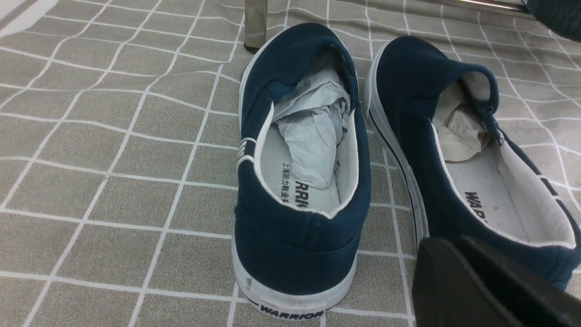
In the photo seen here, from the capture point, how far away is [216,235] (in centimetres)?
24.7

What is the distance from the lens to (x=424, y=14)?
0.506 metres

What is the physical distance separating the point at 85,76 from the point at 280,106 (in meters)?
0.189

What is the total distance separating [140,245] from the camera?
0.237 m

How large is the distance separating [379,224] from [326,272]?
0.093 metres

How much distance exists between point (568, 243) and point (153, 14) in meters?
0.416

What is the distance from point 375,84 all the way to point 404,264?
0.154m

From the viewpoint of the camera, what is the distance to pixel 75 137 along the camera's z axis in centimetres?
28.8

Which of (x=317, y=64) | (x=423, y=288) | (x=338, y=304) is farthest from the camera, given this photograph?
(x=317, y=64)

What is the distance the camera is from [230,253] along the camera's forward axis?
0.784 feet

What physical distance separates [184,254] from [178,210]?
0.033 meters

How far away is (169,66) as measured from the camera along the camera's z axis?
367mm

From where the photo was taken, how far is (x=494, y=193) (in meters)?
0.263

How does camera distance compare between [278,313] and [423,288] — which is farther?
[278,313]

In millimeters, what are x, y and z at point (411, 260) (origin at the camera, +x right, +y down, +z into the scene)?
(72, 56, 248)

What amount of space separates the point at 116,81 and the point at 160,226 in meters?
0.158

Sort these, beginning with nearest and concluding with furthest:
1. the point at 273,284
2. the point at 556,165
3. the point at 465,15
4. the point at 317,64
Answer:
the point at 273,284
the point at 317,64
the point at 556,165
the point at 465,15

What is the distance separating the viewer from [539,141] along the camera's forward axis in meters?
0.342

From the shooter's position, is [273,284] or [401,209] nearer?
[273,284]

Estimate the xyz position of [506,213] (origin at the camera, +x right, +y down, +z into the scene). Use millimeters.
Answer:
(129, 27, 249)

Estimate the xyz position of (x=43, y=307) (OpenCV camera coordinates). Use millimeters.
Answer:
(-124, 69, 205)

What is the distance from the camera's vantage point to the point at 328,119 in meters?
0.266
